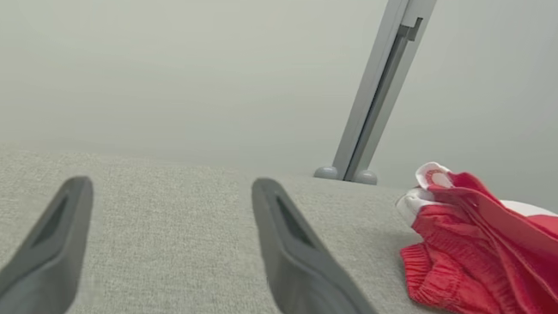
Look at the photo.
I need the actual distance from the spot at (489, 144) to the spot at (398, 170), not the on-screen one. 15.3 cm
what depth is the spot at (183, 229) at 31.3 cm or so.
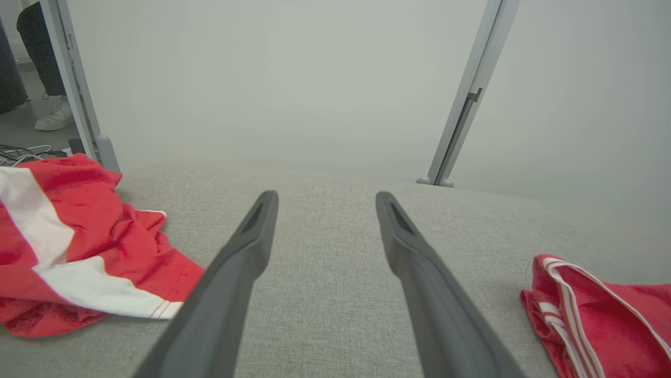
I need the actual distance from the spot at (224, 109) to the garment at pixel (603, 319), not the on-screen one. 78.7 cm
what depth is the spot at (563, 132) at 67.3 cm or so.
